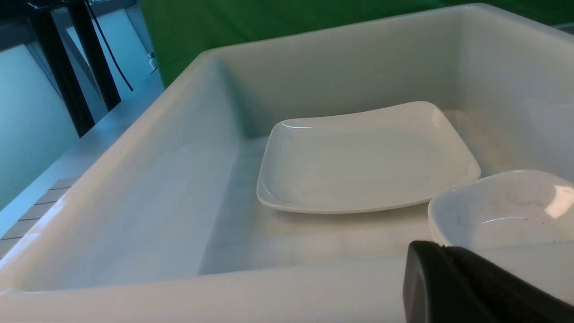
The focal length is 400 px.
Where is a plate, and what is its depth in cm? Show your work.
Pixel: (371, 160)
Opposite edges: (259, 175), (466, 146)
Span in the image = sqrt((466 - 259)^2 + (175 - 146)^2) = 209 px
Physical span: about 22.9 cm
Distance = focal length * physical span / span in the image = 400 * 22.9 / 209 = 43.8 cm
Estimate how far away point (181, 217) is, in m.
0.364
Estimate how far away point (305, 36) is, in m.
0.541
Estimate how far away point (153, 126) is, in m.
0.350
